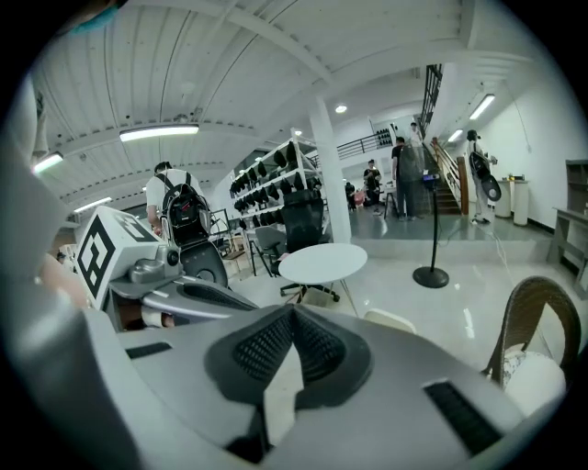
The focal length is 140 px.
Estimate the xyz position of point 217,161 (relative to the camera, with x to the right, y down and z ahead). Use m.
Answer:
(-2.486, -2.531, 3.754)

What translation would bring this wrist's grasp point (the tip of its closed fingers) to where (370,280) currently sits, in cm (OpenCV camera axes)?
(90.8, 42.9, 139.7)

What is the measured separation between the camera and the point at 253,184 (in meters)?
2.52

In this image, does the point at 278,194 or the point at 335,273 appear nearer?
the point at 335,273

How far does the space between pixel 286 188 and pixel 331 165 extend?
786 mm

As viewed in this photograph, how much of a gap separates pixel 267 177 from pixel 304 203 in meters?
1.17

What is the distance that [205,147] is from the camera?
2.82 metres

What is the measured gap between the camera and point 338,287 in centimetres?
151.7

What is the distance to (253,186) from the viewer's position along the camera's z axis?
2.54 meters

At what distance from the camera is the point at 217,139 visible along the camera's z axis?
8.858 ft

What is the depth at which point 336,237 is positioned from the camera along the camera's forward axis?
216.0cm

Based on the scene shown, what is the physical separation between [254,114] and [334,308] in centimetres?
355.1

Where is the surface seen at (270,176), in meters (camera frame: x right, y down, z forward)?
(-0.413, -1.068, 2.196)

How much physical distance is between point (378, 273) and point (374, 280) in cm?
17.3

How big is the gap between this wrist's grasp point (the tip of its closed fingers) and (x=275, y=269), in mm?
1173

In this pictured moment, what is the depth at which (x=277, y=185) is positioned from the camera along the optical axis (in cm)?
211.6

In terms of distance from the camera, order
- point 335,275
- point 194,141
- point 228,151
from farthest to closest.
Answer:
1. point 228,151
2. point 194,141
3. point 335,275

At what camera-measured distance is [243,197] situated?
269.4 cm

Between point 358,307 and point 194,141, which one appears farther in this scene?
point 194,141

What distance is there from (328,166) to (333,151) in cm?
27.7

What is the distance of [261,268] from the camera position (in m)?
2.44

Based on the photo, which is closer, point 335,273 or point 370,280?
point 335,273

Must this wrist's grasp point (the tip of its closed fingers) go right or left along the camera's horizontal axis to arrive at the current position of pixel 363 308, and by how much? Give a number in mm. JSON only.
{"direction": "right", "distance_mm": 636}

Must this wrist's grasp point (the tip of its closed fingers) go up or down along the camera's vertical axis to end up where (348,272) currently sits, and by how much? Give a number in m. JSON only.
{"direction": "down", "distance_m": 0.082}

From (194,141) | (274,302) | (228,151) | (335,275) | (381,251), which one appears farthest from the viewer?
(228,151)

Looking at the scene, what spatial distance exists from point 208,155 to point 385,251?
15.969 ft

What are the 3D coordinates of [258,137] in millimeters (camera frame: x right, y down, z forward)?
(-868, -2453, 2809)
